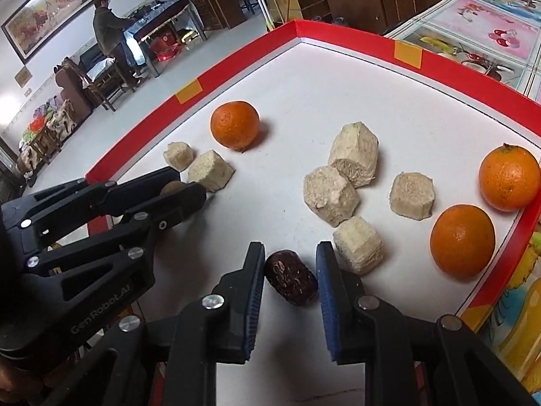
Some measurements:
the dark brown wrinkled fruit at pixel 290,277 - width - 0.7 in
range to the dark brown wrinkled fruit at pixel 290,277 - 4.5 in
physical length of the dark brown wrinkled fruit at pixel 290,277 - 1.1 in
